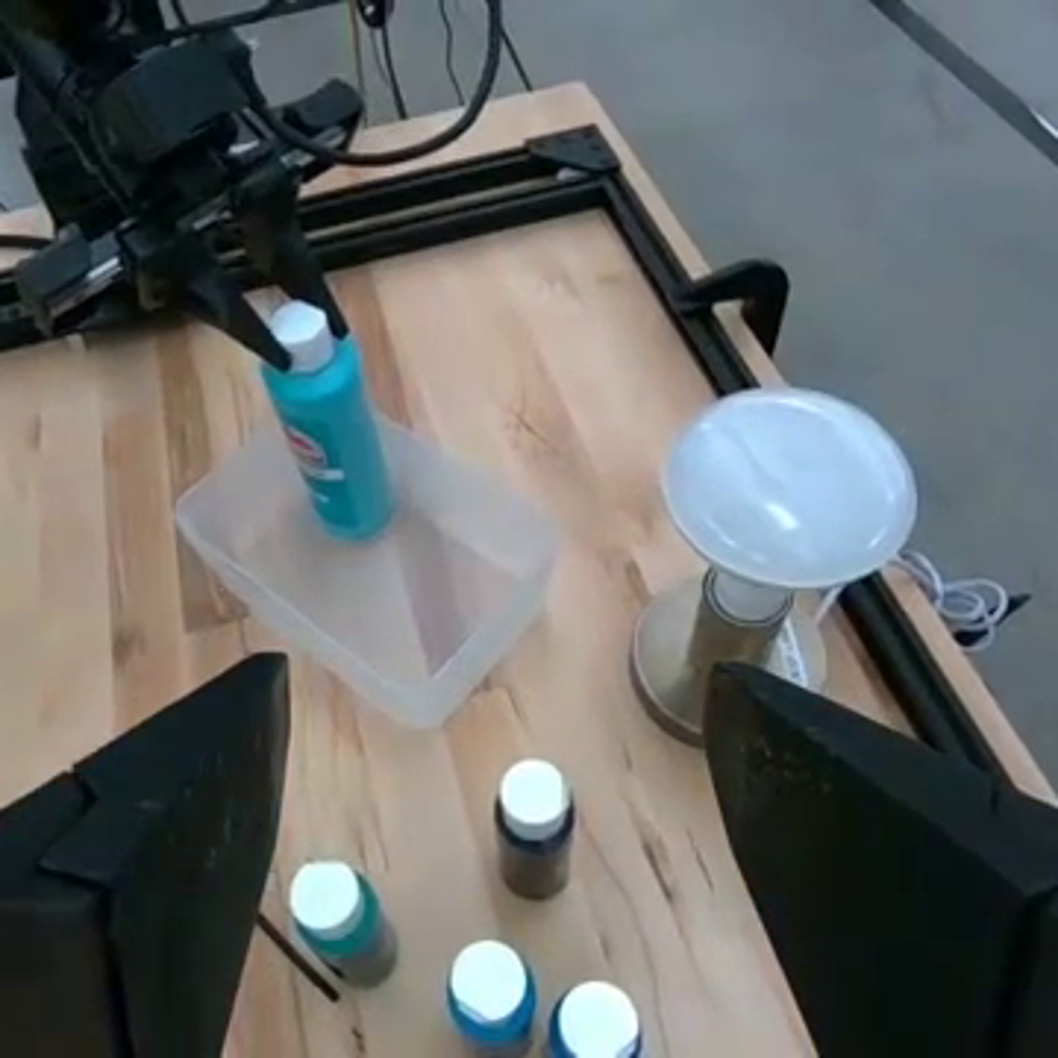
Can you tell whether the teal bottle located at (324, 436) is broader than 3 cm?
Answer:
yes
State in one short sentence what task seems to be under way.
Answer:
A robot arm seems to be placing a bottle into, or lifting it out of, a clear plastic bin.
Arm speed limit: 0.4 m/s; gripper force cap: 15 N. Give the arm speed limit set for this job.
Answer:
0.4 m/s
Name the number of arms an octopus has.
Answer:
Eight arms
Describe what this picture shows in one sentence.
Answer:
A black robot gripper holds a teal bottle with a white cap over a translucent plastic bin on a wooden table, with several small white-capped bottles and a white dish on a stand nearby.
